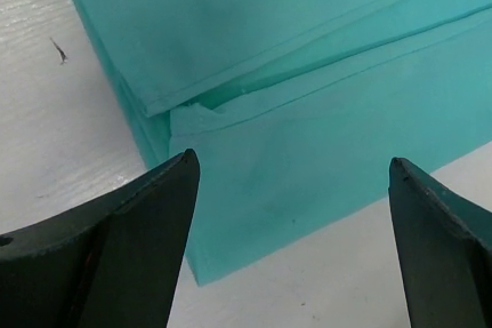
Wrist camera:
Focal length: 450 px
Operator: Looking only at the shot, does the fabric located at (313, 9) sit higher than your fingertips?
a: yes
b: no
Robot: a: yes
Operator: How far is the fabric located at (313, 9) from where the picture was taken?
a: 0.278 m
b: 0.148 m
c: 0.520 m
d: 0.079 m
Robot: a: 0.278 m
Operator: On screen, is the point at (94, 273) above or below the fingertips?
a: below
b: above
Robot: a: below
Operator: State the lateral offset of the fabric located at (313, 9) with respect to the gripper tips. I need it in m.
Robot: 0.006 m to the right
